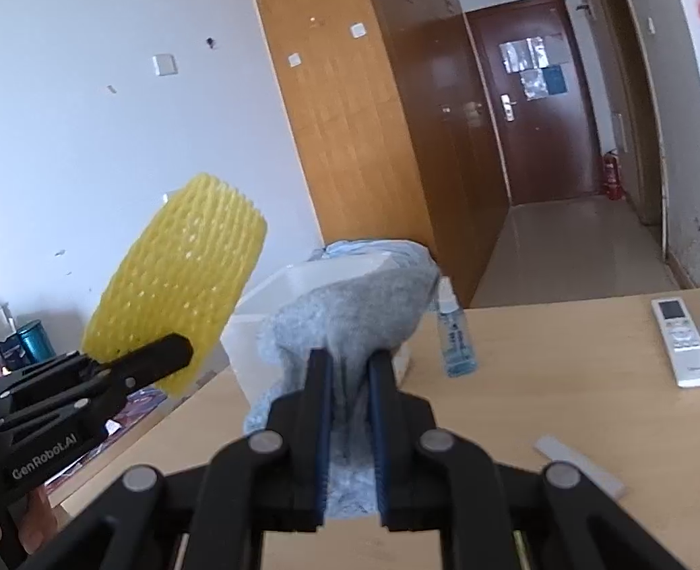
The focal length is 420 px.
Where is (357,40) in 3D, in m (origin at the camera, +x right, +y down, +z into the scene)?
(0.033, -1.064, 1.580)

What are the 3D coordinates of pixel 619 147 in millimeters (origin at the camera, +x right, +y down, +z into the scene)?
(2410, -1177, 2960)

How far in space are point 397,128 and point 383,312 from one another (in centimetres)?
172.1

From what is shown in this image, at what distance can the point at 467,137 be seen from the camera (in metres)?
2.634

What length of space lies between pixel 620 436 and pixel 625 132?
327.9 cm

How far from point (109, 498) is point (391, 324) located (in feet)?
0.297

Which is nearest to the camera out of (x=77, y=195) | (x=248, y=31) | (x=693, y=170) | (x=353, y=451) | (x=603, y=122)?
(x=353, y=451)

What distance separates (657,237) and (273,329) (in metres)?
3.032

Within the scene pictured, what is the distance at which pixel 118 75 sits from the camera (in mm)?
1112

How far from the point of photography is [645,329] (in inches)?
17.53

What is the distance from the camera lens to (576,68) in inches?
120.44

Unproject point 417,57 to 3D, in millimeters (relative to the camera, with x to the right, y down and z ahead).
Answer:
(354, -1173, 1896)

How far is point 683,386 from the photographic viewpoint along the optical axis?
1.072 ft

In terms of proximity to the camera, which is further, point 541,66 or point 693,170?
point 541,66

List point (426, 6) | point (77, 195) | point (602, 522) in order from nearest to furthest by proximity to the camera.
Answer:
point (602, 522) < point (77, 195) < point (426, 6)

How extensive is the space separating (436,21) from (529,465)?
2.814 m

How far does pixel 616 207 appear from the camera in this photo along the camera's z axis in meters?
3.025

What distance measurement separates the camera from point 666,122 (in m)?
1.509

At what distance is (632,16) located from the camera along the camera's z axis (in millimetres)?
1475

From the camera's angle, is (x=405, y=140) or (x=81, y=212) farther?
(x=405, y=140)

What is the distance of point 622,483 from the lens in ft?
0.869

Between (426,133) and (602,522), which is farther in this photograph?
(426,133)

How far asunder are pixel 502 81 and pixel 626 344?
12.478ft
